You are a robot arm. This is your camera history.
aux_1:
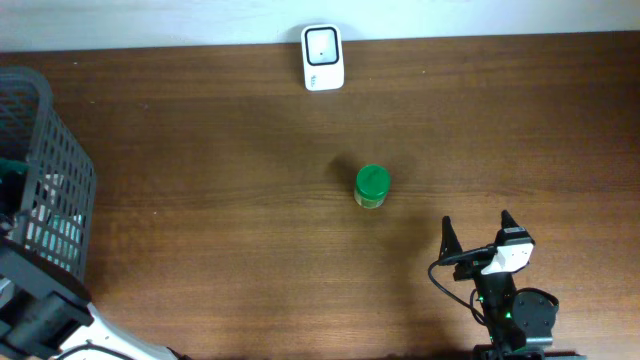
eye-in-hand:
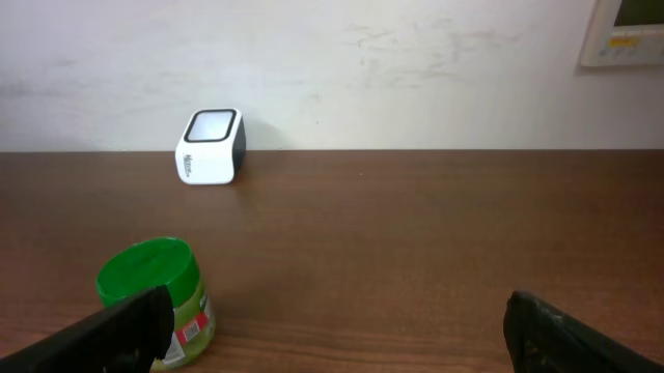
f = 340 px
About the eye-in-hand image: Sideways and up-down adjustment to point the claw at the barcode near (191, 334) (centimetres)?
left by 10.4cm, then down by 13.6cm
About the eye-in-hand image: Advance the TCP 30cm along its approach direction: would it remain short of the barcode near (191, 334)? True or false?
false
